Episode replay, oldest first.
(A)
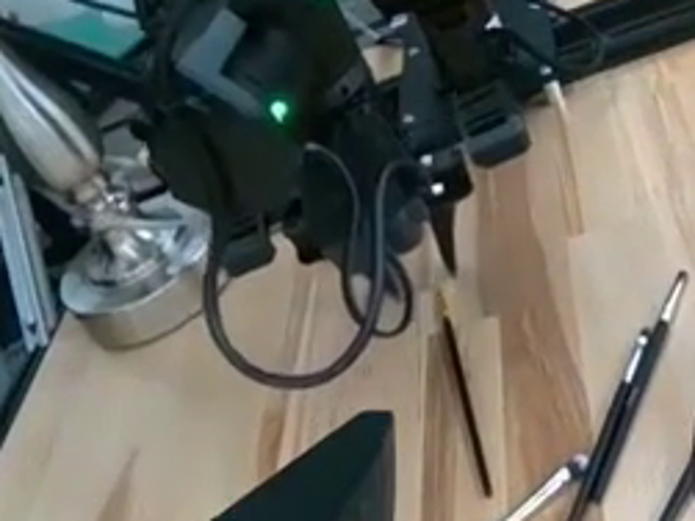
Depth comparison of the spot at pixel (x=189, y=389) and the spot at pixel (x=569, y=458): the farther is the spot at pixel (x=189, y=389).
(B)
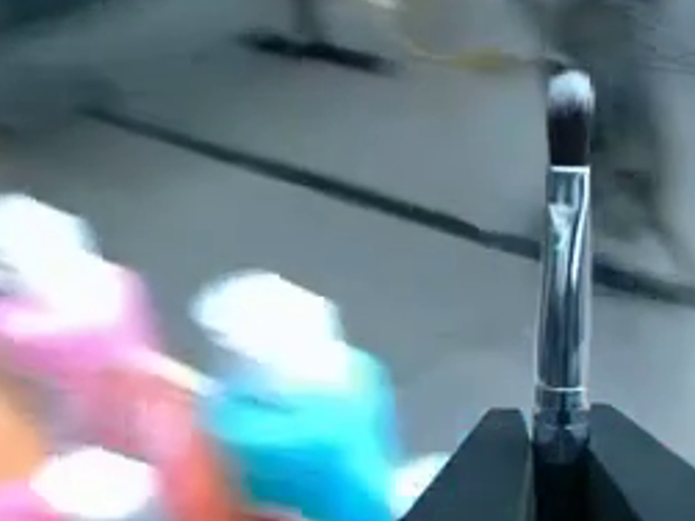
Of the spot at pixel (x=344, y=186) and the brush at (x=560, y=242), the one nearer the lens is the brush at (x=560, y=242).
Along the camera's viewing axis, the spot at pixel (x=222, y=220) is 235.0 cm out.
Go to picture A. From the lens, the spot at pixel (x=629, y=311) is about 45.5 cm away.
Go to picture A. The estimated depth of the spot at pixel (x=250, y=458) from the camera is 51.3 cm.
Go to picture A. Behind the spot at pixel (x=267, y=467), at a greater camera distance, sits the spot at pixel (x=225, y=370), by 8.2 cm.
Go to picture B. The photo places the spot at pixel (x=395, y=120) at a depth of 269.4 cm.
